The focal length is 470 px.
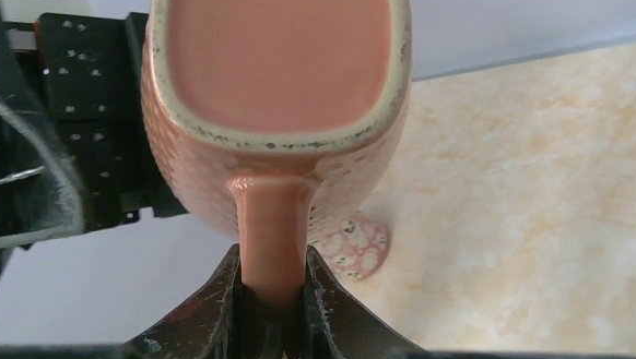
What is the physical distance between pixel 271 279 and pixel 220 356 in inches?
1.68

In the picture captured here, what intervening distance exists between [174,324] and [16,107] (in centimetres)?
12.2

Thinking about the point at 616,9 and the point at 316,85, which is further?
the point at 616,9

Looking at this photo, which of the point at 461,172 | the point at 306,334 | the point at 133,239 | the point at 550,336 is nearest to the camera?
the point at 306,334

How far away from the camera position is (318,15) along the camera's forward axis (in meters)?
0.105

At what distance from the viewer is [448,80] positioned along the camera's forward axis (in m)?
0.698

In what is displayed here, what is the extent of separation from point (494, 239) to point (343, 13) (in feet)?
1.457

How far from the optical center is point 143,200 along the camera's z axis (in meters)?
0.219

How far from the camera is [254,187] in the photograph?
0.340 ft

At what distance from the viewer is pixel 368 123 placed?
0.334 ft

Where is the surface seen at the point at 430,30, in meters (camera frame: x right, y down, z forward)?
(0.154, -0.207, 0.667)

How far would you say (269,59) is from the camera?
0.334ft

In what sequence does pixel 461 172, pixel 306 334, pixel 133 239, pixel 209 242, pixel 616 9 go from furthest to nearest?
pixel 209 242, pixel 133 239, pixel 461 172, pixel 616 9, pixel 306 334

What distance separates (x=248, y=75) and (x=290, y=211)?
31 mm

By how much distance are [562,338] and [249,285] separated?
14.89 inches

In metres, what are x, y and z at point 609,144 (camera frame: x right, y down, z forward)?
(0.270, -0.032, 0.453)

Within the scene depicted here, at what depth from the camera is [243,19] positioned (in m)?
0.103

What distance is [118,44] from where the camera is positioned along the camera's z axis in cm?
22.2

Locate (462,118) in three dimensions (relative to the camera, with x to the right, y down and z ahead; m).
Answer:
(0.189, -0.080, 0.634)

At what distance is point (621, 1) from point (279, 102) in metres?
0.517

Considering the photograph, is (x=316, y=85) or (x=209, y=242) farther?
(x=209, y=242)

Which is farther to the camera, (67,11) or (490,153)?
(490,153)

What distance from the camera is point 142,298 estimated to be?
689mm
